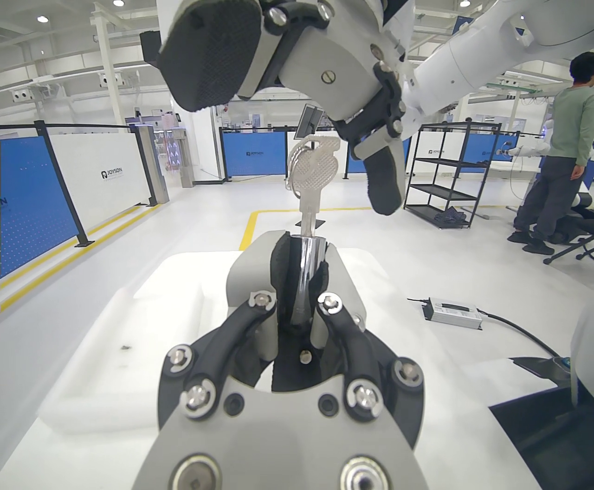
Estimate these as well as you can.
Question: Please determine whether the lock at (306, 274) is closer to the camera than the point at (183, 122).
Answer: Yes.

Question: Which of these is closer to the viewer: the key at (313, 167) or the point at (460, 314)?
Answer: The key at (313, 167).

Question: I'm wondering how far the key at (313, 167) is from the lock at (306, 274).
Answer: 0.060 m.

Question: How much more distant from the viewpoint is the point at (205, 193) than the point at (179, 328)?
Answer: 3.864 m.

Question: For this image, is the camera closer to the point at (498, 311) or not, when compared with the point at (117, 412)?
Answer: No.

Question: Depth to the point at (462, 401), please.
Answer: 0.275 m.

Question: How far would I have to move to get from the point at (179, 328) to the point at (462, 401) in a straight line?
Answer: 0.422 m.

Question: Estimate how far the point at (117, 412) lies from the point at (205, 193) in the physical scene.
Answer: 4.372 m.

